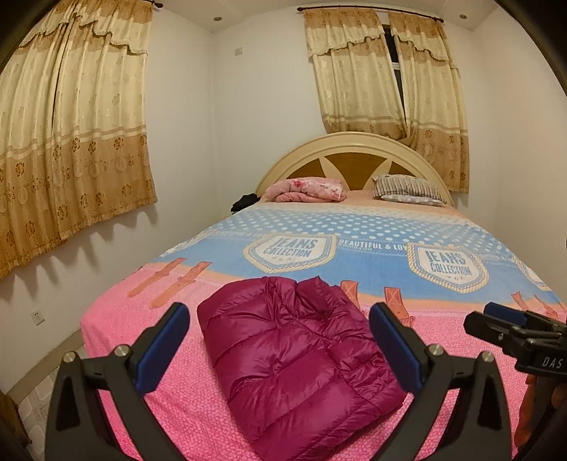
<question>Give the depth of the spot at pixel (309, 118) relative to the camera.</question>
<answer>About 1817 mm</answer>
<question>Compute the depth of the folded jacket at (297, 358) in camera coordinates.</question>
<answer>About 253 mm</answer>
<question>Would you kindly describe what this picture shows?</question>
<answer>A bedroom where a puffy magenta garment lies on a large bed with a pink and blue cover, with black and blue gripper parts in the foreground.</answer>
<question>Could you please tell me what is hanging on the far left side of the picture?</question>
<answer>It is a patterned beige and gold curtain.</answer>
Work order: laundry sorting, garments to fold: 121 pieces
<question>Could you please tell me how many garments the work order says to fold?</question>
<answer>121 pieces</answer>
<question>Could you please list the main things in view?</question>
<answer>Bed, curtains, pillows, puffy garment, gripper fingers</answer>
